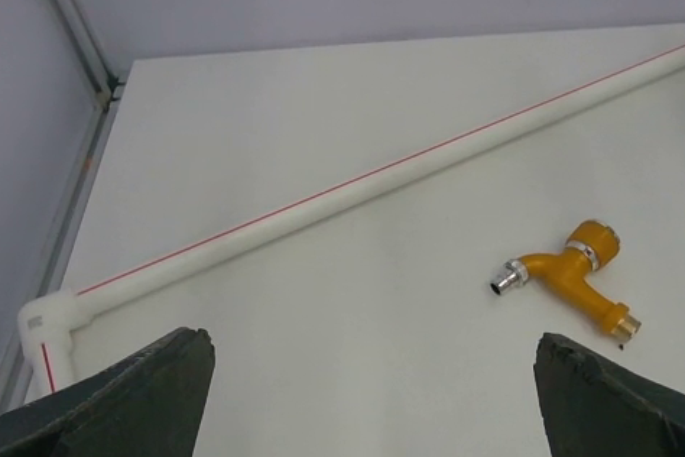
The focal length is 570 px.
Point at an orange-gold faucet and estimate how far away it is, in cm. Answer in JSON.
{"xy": [593, 245], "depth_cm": 45.6}
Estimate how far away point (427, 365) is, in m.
0.433
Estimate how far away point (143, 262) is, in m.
0.504
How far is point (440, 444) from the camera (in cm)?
39.6
